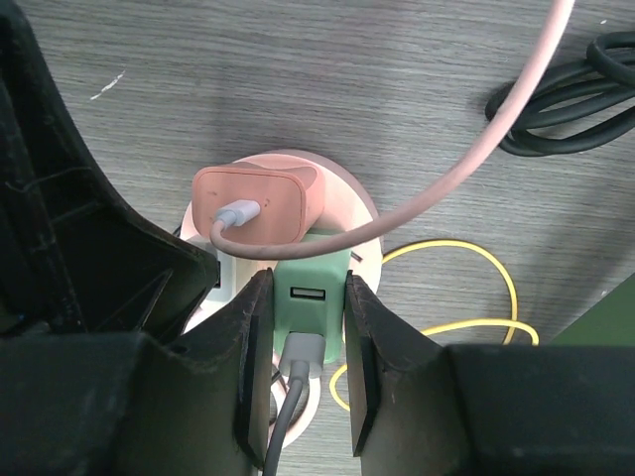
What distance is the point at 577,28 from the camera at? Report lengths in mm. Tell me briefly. 196 millimetres.
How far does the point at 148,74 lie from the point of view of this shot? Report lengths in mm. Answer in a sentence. I'd say 198 millimetres.
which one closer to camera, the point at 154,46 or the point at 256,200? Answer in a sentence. The point at 256,200 sits closer.
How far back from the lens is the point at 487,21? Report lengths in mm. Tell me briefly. 194 millimetres.
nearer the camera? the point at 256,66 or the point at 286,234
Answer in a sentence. The point at 286,234 is closer to the camera.
